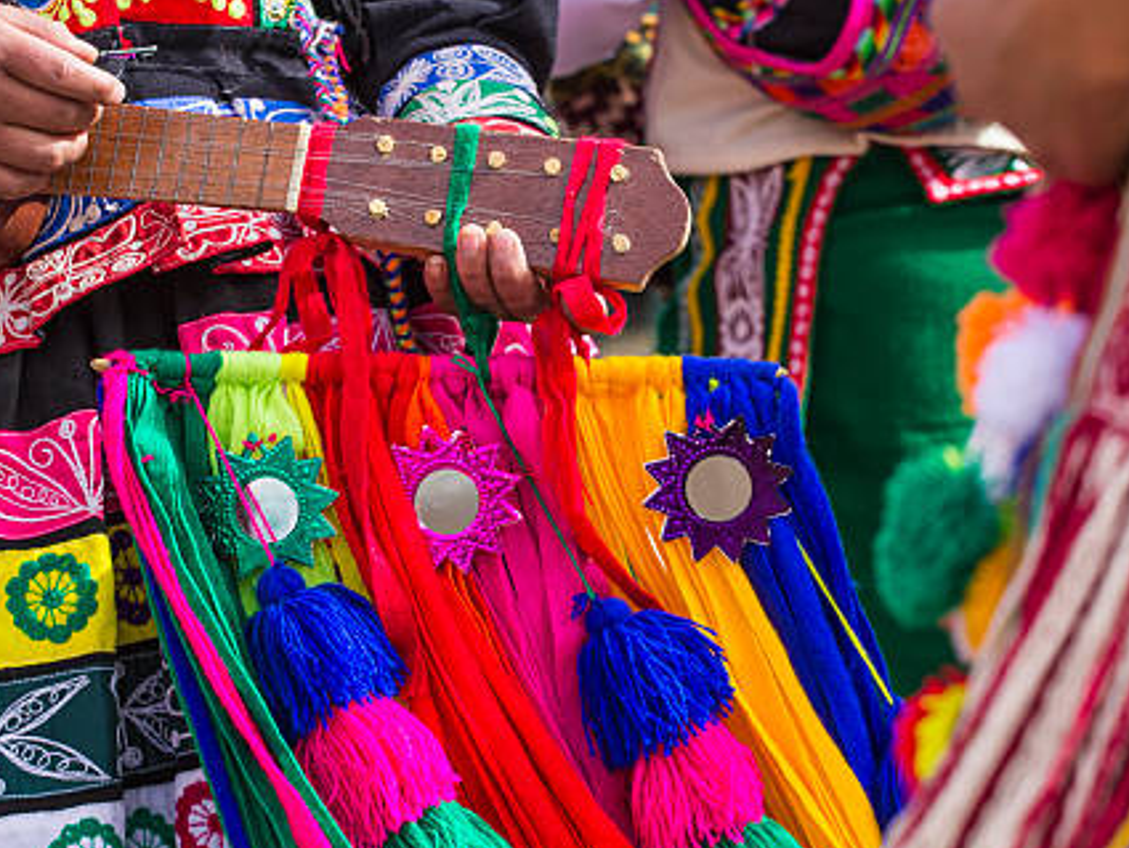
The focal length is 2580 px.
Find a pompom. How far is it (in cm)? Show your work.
Location: (933, 535)
Edges: (909, 623), (955, 450)
Size in the image = sqrt((955 - 909)^2 + (623 - 450)^2) = 179 px
Actual size: about 7.9 cm
Distance from the camera = focal length * actual size / size in the image = 2580 * 7.9 / 179 = 113.9 cm
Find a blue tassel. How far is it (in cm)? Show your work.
Location: (317, 649)
Edges: (259, 580), (359, 700)
Size in the image = sqrt((359 - 259)^2 + (700 - 580)^2) = 156 px
Actual size: about 9.1 cm
Distance from the camera = focal length * actual size / size in the image = 2580 * 9.1 / 156 = 150.5 cm
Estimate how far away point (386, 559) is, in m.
1.570
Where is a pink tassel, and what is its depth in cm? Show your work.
Location: (375, 769)
Edges: (309, 732), (450, 801)
Size in the image = sqrt((450 - 309)^2 + (801 - 732)^2) = 157 px
Actual size: about 9.0 cm
Distance from the camera = focal length * actual size / size in the image = 2580 * 9.0 / 157 = 147.9 cm
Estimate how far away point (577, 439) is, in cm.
163.4
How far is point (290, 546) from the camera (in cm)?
155.8
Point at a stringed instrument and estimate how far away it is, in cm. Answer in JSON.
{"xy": [173, 171], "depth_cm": 165.0}
